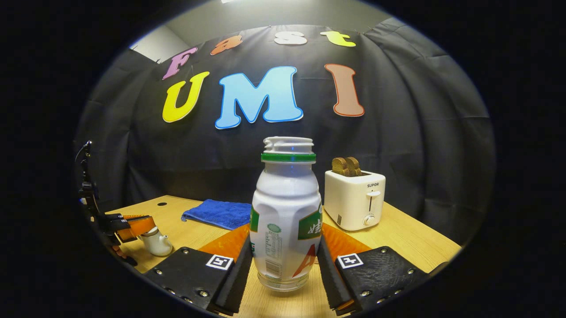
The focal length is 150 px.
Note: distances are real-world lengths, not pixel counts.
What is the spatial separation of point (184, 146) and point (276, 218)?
2.196 feet

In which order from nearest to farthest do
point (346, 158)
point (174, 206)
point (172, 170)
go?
point (346, 158)
point (174, 206)
point (172, 170)

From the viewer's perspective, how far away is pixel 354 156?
0.519 m

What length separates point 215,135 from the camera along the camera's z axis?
52.9 cm

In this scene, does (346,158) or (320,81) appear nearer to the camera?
(346,158)

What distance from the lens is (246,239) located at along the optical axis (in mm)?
98

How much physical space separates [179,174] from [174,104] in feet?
1.432

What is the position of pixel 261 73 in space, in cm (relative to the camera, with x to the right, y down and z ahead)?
(-9.8, -44.0, 50.4)

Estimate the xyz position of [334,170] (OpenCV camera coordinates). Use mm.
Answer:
(160, 29, 428)

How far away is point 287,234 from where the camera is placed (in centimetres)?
7.7

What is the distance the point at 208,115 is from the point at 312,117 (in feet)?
1.436

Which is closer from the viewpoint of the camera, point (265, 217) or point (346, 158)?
point (265, 217)

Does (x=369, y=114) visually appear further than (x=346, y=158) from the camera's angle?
Yes

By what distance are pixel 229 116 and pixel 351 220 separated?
58.4 cm

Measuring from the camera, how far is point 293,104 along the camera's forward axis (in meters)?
0.503

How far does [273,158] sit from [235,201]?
551mm

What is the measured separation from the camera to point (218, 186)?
0.556 meters

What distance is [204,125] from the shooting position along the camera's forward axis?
20.79 inches

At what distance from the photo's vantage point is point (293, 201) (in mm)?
81

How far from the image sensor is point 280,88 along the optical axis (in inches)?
19.70

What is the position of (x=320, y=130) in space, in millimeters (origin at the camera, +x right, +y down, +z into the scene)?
(140, -139, 513)

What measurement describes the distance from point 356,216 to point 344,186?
94 millimetres

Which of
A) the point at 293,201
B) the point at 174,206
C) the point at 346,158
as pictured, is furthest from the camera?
the point at 174,206
